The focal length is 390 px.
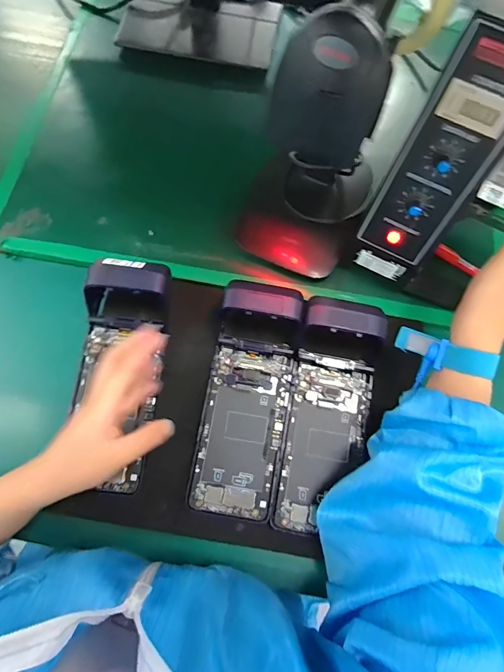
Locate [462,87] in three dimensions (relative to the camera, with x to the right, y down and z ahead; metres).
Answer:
(0.150, -0.176, 0.274)

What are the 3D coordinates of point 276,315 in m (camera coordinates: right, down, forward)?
(0.023, -0.020, 0.372)

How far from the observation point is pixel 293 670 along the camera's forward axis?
0.706ft

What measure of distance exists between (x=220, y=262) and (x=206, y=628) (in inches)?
13.35

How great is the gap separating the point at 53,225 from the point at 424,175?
387mm

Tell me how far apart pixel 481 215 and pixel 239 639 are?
0.37m

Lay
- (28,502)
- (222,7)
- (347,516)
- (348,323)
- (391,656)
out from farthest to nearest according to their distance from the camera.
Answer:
1. (222,7)
2. (348,323)
3. (347,516)
4. (28,502)
5. (391,656)

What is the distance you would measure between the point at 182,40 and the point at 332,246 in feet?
1.33

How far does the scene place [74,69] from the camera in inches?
19.99

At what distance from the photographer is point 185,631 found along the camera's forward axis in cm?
23.4

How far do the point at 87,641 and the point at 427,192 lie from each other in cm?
40.1

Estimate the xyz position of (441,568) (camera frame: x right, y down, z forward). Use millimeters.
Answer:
(124, 153, 254)

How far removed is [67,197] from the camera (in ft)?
1.48

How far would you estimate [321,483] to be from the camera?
14.36 inches

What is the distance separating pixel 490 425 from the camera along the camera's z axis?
0.936ft

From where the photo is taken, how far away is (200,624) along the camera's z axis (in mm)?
244

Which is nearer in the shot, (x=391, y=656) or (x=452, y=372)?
(x=391, y=656)

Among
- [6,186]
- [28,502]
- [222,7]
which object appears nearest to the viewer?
[28,502]

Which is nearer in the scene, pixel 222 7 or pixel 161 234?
pixel 161 234

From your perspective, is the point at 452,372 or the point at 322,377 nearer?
the point at 452,372

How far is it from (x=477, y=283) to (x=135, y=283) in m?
0.30

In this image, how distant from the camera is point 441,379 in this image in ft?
1.09

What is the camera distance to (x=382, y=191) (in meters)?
0.34
